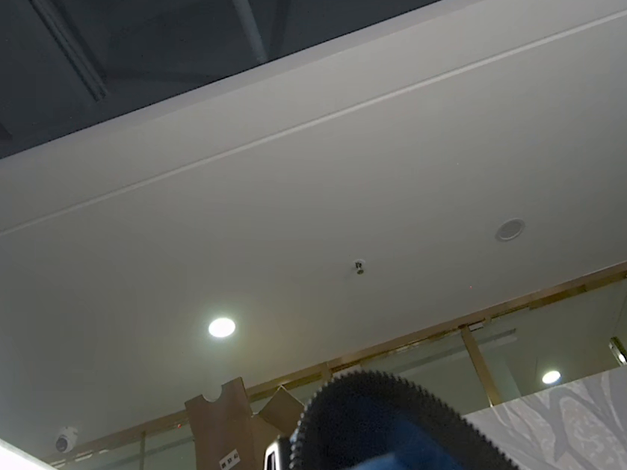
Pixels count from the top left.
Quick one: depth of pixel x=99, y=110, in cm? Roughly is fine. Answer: The camera is 172 cm from pixel x=99, y=110.
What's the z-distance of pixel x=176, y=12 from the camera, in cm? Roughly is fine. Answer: It's about 215 cm away.
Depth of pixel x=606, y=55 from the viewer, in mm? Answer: About 1717 mm.
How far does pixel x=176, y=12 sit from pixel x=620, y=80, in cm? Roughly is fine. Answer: I'd say 179 cm.
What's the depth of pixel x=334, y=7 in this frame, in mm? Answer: That's 1803 mm.
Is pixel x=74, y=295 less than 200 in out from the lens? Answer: Yes.
